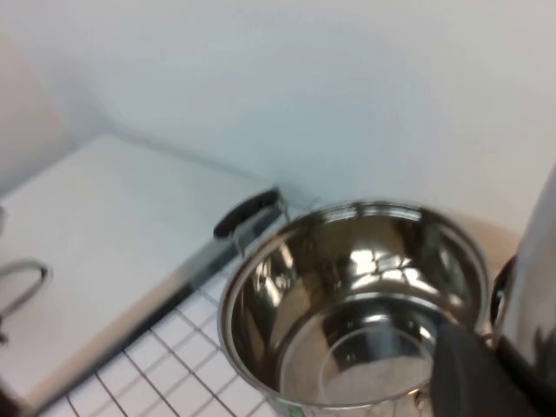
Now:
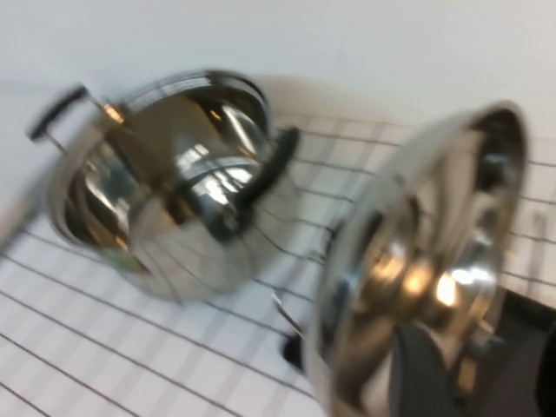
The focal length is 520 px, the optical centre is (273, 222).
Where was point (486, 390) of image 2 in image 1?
out of view
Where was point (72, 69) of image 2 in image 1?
[258, 160]
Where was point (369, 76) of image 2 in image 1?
out of view
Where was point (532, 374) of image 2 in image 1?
out of view
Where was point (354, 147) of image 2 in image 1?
out of view
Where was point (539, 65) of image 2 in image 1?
out of view
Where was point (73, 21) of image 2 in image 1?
[276, 121]
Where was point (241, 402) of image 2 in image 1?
out of view
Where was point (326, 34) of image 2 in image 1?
out of view
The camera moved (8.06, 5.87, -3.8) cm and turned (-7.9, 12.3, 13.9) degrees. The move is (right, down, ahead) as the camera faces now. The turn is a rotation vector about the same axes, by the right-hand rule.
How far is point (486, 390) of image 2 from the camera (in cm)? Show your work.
In image 1: out of view, so can't triangulate
Depth by eye ≈ 39.7 cm
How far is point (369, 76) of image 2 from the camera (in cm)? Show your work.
In image 1: out of view, so can't triangulate
Depth by eye ≈ 55.7 cm
